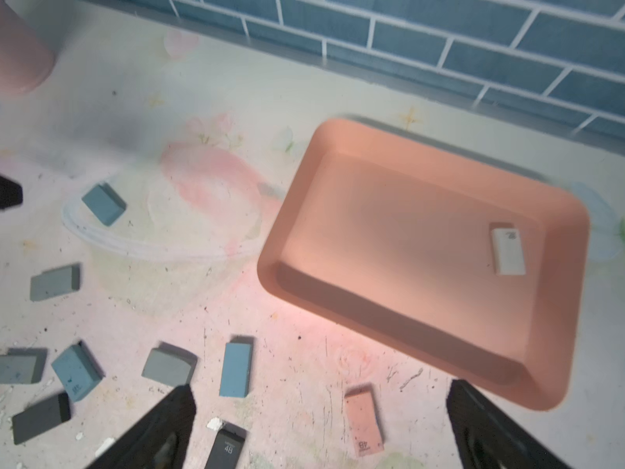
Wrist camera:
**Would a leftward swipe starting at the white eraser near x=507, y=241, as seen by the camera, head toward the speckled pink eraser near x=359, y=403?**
yes

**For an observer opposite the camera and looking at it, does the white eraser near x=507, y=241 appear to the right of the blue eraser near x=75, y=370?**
no

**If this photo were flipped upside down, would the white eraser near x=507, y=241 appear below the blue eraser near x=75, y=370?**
yes

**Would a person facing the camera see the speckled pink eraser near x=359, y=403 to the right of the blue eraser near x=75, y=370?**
no

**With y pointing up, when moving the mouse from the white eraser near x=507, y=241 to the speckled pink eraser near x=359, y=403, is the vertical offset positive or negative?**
negative

